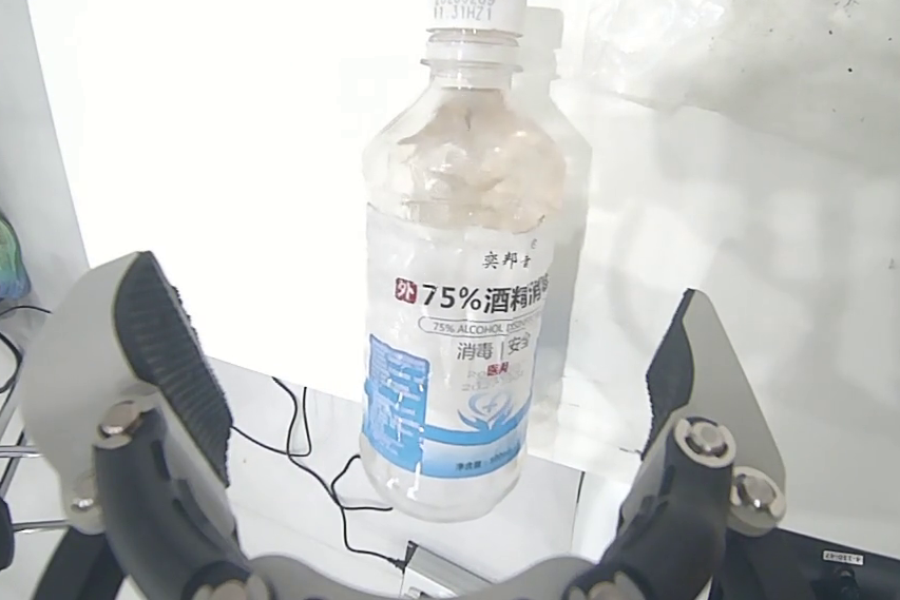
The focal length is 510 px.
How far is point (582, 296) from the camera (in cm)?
19.6
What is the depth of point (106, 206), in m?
0.305
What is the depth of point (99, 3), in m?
0.254
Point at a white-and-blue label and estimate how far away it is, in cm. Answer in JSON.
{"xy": [454, 301], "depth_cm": 14.4}
